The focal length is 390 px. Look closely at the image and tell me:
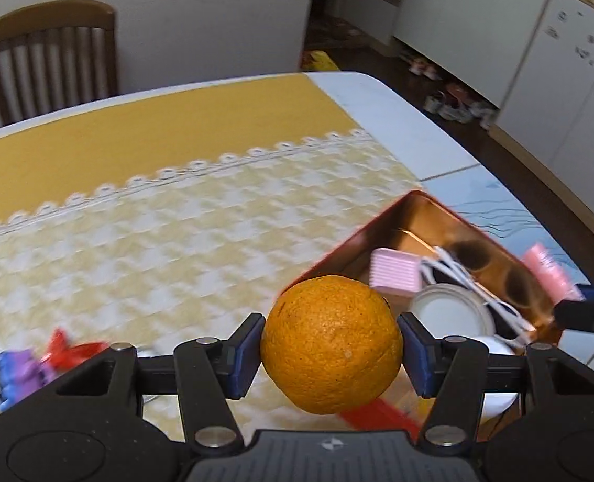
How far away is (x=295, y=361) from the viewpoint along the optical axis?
123 mm

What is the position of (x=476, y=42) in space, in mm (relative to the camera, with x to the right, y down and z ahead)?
(997, -1126, 1846)

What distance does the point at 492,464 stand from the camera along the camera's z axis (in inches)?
1.88

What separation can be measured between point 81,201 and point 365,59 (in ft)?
8.236

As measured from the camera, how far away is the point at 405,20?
88.12 inches

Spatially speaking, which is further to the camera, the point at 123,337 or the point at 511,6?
the point at 511,6

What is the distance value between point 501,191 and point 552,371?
1.466 ft

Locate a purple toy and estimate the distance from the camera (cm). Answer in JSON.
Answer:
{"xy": [16, 373], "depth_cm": 20.0}

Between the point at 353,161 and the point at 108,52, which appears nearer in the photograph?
the point at 353,161

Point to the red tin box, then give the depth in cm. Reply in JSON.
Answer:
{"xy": [362, 240], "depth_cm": 31.7}

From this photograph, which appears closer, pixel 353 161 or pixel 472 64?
pixel 353 161

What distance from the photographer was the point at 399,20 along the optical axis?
2.281 metres

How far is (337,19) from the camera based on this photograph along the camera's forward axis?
2.758 meters

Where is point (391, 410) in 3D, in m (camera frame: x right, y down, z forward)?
(0.053, 0.099, 0.209)

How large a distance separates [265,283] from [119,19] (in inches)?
40.38

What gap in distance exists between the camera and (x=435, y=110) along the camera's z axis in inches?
80.71

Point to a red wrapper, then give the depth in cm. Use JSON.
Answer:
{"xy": [68, 350], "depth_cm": 24.6}

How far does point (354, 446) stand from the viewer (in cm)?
5.8

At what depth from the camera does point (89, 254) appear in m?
0.323

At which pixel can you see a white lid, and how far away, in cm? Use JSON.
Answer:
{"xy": [448, 316], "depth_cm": 29.5}

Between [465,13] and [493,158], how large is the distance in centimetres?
88.2
